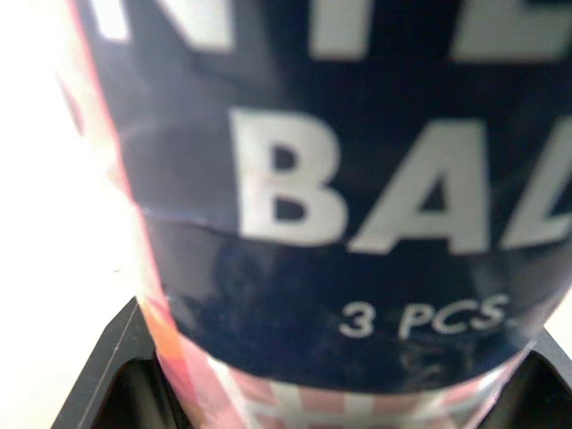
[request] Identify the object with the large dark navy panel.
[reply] It is a container or package of what seem to be balls, with a printed label.
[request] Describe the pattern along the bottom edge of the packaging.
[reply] It has a pinkish-red and white checked pattern of crossing pale stripes.
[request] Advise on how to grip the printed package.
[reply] Hold it around its sides with gentle, even pressure so that the packaging isn't crushed and doesn't slip.
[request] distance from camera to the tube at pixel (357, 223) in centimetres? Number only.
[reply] 4.0
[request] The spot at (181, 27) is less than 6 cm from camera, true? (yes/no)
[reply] Yes
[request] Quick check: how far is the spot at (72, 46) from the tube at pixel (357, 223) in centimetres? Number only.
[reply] 3.8
